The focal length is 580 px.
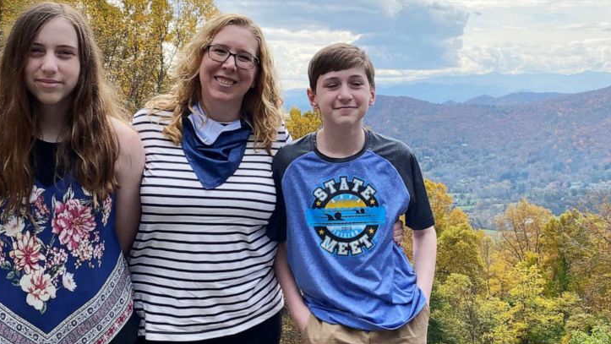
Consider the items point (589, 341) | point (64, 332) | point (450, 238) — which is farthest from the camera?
point (450, 238)

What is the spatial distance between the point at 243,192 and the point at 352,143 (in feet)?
1.92

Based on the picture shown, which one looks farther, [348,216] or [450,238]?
[450,238]

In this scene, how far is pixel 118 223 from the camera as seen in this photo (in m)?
2.36

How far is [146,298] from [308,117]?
18275 mm

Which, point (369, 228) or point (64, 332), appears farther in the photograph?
point (369, 228)

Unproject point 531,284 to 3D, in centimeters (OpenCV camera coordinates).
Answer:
(1033, 515, 2686)

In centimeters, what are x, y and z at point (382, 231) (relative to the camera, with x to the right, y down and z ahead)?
(35, 27, 265)

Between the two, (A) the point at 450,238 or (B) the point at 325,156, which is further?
(A) the point at 450,238

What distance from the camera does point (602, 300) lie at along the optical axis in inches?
978

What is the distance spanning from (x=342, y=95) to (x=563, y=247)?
104 ft

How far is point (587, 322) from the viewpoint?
2220cm

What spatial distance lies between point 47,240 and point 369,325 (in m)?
1.36

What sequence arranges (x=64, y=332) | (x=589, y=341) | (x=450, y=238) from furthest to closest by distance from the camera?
(x=450, y=238) > (x=589, y=341) > (x=64, y=332)

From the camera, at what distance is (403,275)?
8.77 feet

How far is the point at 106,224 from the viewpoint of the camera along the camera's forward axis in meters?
2.21

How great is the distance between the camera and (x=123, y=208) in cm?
234

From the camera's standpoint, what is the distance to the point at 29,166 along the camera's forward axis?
206 centimetres

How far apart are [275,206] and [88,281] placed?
0.88 metres

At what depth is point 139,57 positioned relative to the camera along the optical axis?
1688cm

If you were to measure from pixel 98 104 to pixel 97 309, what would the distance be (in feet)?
2.61

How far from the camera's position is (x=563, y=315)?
82.9ft

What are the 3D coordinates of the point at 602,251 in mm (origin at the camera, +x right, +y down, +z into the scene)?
(12660, 3405, 25276)
